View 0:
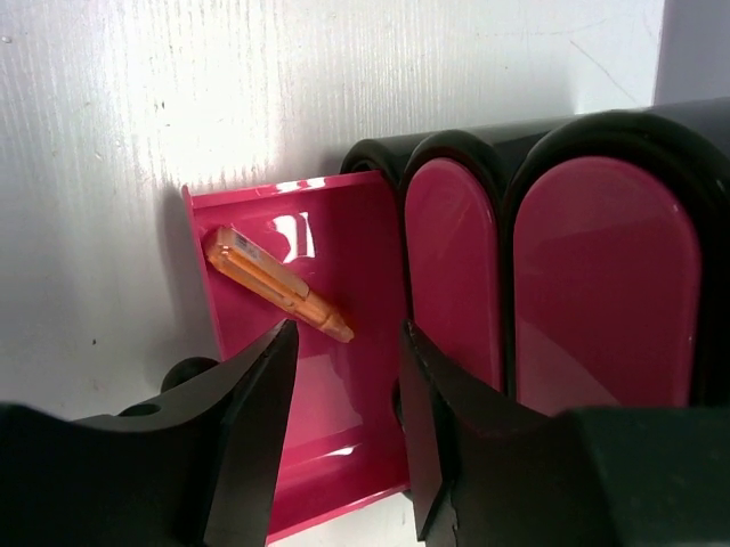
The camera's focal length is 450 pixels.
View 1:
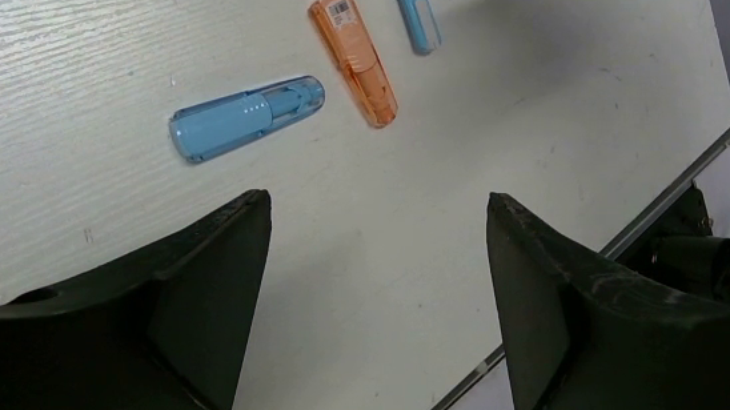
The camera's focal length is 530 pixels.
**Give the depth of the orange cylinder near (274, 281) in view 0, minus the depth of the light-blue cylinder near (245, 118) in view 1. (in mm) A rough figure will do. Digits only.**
-72

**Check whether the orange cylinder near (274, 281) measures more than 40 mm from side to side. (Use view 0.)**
No

